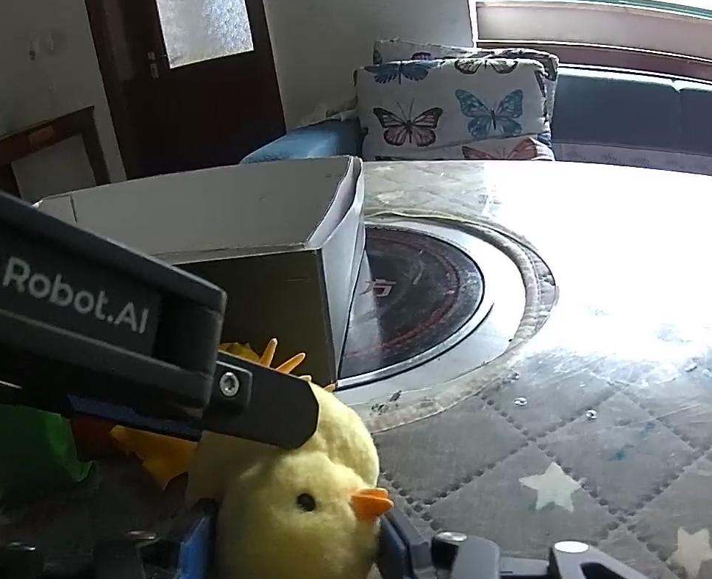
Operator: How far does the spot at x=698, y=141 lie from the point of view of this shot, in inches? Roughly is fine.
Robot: The distance from the camera to the spot at x=698, y=141 is 62in.
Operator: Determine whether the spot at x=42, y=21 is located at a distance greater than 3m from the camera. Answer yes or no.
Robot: no
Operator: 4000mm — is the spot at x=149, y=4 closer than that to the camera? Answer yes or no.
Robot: yes
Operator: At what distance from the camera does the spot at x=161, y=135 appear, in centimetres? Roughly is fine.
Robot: Seen from the camera, the spot at x=161, y=135 lies at a depth of 253cm.
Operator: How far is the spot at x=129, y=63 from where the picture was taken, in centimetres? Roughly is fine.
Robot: The range from the camera to the spot at x=129, y=63 is 233cm.
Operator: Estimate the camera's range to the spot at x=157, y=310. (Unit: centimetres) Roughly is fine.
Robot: Relative to the camera, the spot at x=157, y=310 sits at a depth of 8cm.
